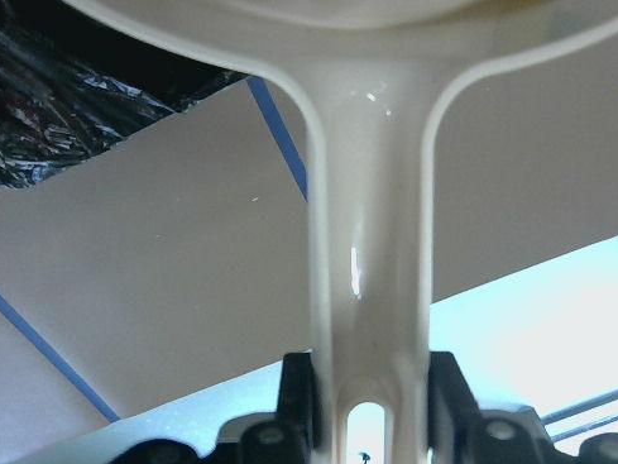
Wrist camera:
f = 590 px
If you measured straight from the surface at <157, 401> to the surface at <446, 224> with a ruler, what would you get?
around 281 millimeters
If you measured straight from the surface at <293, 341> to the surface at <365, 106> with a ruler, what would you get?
around 353 millimeters
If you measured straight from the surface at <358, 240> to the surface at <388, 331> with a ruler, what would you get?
around 25 millimeters
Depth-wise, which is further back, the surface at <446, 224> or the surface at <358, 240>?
the surface at <446, 224>
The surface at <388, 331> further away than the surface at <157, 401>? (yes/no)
no
